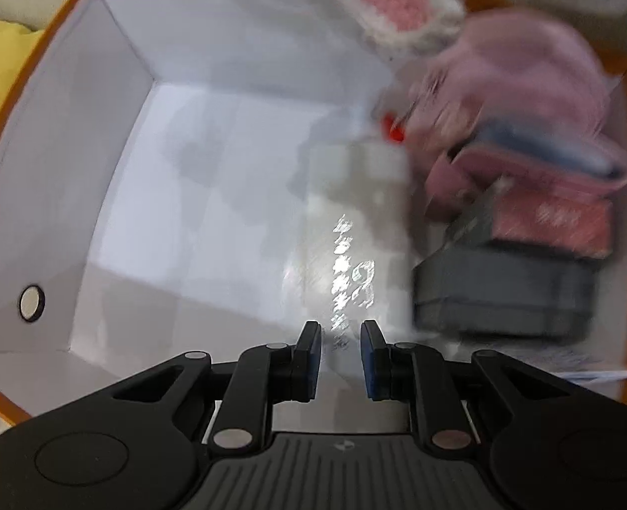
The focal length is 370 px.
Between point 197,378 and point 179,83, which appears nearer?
point 197,378

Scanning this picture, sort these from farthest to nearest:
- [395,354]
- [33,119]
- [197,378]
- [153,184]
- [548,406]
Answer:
[153,184], [33,119], [395,354], [197,378], [548,406]

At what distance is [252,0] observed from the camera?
14.8 centimetres

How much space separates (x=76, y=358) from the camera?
19.4 centimetres

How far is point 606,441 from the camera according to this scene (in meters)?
0.047

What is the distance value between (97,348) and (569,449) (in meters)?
0.226

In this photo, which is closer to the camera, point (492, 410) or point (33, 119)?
point (492, 410)

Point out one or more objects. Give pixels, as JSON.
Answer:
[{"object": "clear shiny plastic-wrapped pack", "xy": [357, 228]}]

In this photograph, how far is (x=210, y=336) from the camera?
0.187 m

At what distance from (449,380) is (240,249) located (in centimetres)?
13.5

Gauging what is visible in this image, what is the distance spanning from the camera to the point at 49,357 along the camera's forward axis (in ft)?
0.590

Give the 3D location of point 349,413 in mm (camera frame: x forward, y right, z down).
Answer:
(179, 17, 81)

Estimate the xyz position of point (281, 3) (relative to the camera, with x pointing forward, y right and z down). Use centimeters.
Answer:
(14.7, -1.8, -11.8)

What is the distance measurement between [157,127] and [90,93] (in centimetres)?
5.0

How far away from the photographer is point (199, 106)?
206mm

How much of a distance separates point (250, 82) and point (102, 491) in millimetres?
214

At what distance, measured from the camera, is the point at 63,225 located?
0.188m

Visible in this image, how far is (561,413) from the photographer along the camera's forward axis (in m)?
0.058
